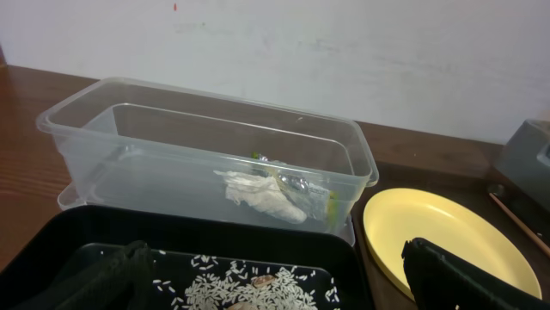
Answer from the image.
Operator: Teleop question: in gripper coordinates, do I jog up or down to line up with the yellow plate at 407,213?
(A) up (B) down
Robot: (B)
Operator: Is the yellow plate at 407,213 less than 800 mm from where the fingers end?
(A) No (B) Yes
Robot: (B)
